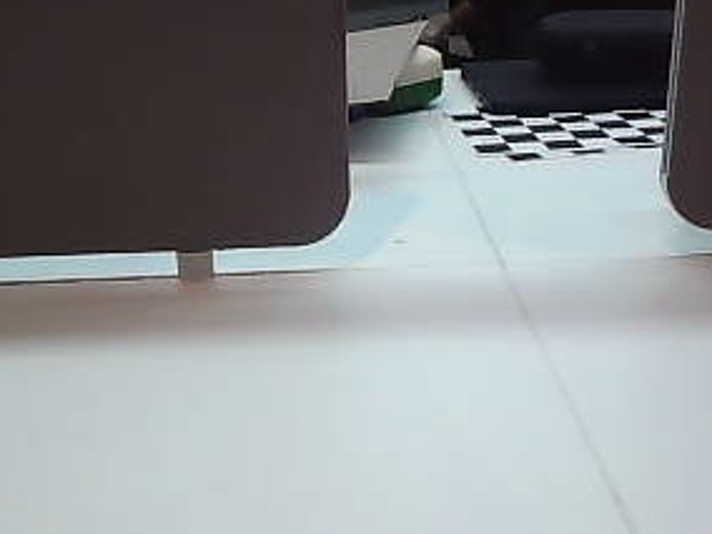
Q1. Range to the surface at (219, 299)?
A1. Approximately 0.703 m

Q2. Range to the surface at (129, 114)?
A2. Approximately 0.690 m

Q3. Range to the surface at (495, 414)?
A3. Approximately 0.544 m

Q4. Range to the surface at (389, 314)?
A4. Approximately 0.672 m

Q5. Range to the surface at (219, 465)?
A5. Approximately 0.504 m

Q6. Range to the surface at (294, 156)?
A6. Approximately 0.705 m

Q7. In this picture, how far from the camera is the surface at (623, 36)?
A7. Approximately 1.228 m

